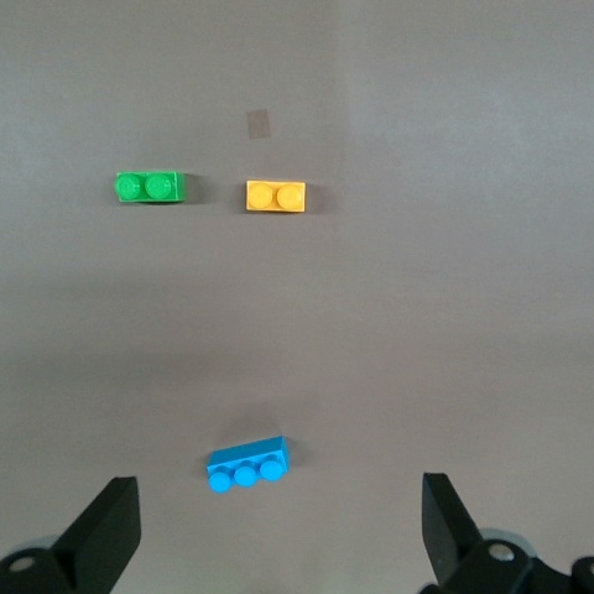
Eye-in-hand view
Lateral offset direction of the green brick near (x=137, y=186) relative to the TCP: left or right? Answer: To bring the tool in line with the green brick near (x=137, y=186), nudge it left.
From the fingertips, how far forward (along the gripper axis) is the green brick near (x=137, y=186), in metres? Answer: In the pointing direction, the distance still to close between the jaws and the green brick near (x=137, y=186) is 0.347 m.
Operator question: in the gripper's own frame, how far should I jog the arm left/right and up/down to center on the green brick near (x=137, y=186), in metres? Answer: To center the green brick near (x=137, y=186) on the tool axis, the gripper moves 0.173 m to the left and 0.153 m up.
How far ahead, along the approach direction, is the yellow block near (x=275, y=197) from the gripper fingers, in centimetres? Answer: Looking down the gripper's axis, the fingertips are behind the yellow block near (x=275, y=197) by 36.4 cm.
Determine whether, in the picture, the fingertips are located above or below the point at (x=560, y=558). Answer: In the picture, the fingertips are above the point at (x=560, y=558).
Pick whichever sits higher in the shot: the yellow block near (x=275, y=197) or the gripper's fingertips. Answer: The yellow block near (x=275, y=197) is higher in the shot.
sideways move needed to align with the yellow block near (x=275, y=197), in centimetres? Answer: The off-center distance of the yellow block near (x=275, y=197) from the gripper centerline is 3.1 cm to the left.
